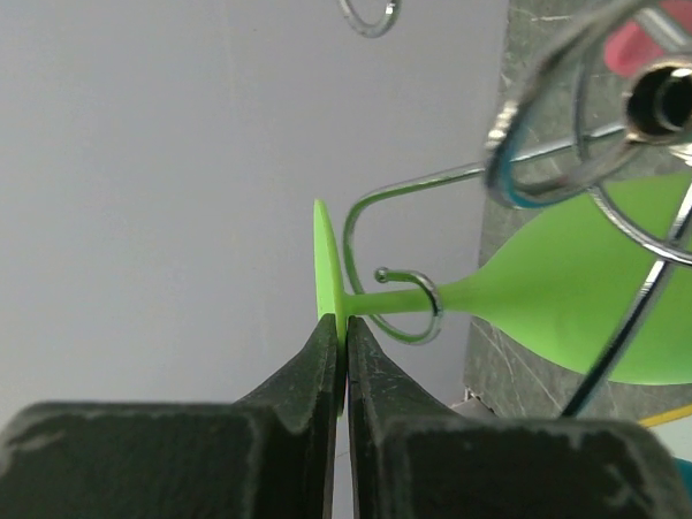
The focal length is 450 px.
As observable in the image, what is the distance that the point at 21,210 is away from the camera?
0.367 m

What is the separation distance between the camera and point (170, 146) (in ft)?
1.306

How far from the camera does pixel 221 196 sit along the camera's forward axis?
43.3 cm

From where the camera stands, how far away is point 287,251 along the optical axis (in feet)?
1.593

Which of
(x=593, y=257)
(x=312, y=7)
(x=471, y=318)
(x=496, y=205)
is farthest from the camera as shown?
(x=471, y=318)

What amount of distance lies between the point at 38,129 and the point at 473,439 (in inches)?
16.65

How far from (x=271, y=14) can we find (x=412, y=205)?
252 millimetres

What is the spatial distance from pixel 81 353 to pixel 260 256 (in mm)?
195

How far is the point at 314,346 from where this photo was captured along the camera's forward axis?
0.113 metres

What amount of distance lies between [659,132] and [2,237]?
1.467ft

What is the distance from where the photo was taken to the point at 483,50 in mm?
499

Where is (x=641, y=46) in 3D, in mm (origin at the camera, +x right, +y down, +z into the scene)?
(169, -122, 256)

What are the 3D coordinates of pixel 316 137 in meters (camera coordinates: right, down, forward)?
(-0.030, -0.122, 0.454)

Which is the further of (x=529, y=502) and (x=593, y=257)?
(x=593, y=257)

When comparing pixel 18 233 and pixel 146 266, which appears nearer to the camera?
pixel 18 233

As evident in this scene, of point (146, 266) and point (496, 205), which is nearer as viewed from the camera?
point (146, 266)

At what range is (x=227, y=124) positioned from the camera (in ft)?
1.352

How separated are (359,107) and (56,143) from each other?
0.896 ft

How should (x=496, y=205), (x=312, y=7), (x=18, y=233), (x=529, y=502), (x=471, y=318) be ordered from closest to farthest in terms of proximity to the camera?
(x=529, y=502) → (x=18, y=233) → (x=312, y=7) → (x=496, y=205) → (x=471, y=318)

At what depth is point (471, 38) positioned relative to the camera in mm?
488

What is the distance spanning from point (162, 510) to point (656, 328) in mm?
161

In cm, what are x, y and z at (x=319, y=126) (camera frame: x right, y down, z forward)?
(-2.6, -13.3, 45.1)

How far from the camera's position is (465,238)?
1.950 feet
